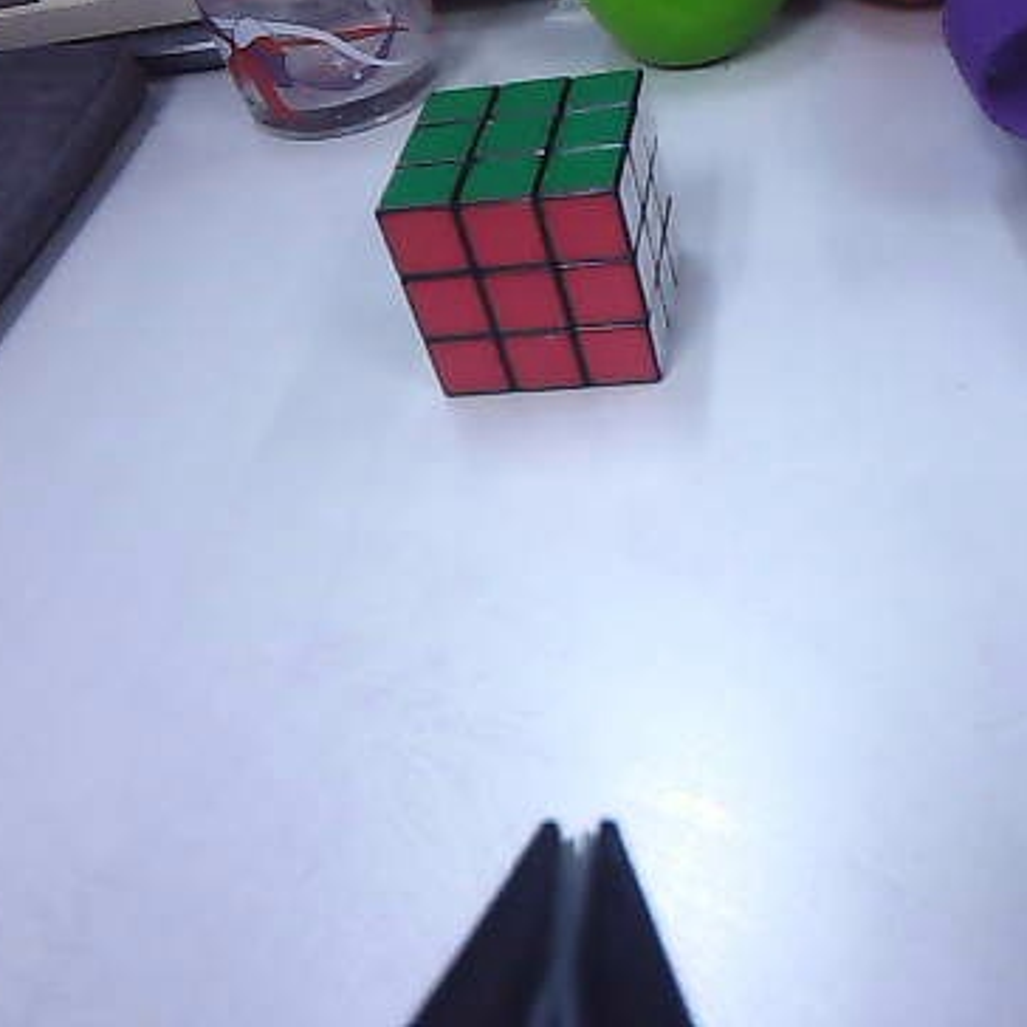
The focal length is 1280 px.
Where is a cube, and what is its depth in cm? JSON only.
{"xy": [526, 210], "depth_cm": 28.8}
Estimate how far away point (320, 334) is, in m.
0.357
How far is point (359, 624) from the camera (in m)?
0.272
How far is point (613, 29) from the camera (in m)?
0.436
